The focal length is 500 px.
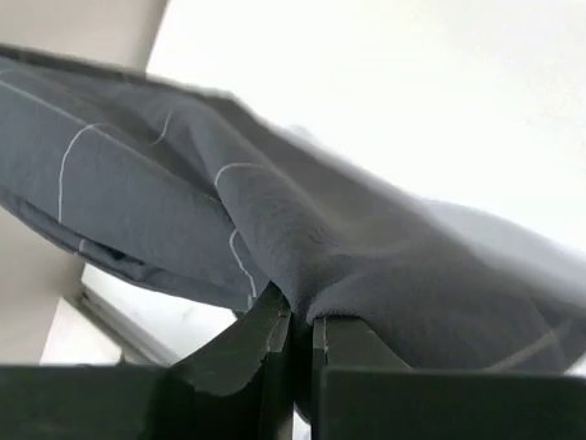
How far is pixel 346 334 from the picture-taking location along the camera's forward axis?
9.2 cm

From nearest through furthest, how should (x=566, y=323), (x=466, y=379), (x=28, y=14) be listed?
(x=466, y=379)
(x=566, y=323)
(x=28, y=14)

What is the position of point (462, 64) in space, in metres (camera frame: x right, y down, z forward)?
(0.177, -0.162, 0.506)

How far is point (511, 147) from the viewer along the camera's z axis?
468mm

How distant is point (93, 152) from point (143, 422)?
21.9cm

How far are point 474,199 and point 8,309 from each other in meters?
0.746

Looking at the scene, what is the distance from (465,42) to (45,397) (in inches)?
21.60

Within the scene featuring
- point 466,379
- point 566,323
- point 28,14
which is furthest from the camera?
point 28,14

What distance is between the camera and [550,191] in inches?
17.43

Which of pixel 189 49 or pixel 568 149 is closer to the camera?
pixel 568 149

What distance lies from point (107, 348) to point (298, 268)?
758 mm

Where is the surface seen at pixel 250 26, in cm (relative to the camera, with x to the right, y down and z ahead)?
(-5.8, -27.1, 69.9)

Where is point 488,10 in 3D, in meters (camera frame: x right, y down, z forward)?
(0.201, -0.216, 0.496)

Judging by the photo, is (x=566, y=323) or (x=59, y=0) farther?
(x=59, y=0)

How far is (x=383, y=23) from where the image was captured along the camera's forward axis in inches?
22.39

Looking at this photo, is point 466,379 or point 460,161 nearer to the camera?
point 466,379

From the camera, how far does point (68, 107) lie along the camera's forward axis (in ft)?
0.788

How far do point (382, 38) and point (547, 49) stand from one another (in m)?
0.184

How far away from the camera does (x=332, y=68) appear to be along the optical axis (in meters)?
0.606

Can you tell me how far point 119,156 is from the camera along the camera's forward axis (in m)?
0.225

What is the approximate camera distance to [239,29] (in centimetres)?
71.2

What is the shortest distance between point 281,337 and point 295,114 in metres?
0.564

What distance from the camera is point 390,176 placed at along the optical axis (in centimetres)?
54.0
